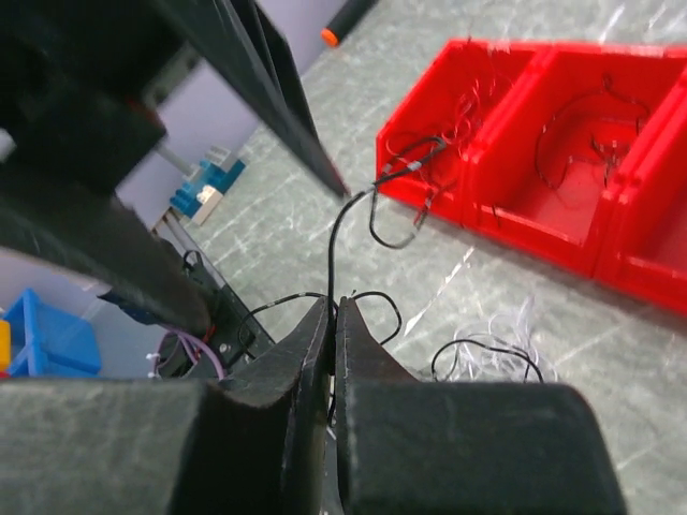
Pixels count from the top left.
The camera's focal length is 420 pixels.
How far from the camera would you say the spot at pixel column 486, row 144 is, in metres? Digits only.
0.361
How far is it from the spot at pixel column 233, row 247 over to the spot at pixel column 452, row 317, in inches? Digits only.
14.2
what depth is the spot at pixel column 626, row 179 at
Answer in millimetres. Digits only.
285
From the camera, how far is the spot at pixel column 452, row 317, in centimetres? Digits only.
39.0
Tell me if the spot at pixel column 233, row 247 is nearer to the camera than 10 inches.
Nope
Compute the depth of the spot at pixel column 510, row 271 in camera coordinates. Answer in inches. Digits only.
15.0
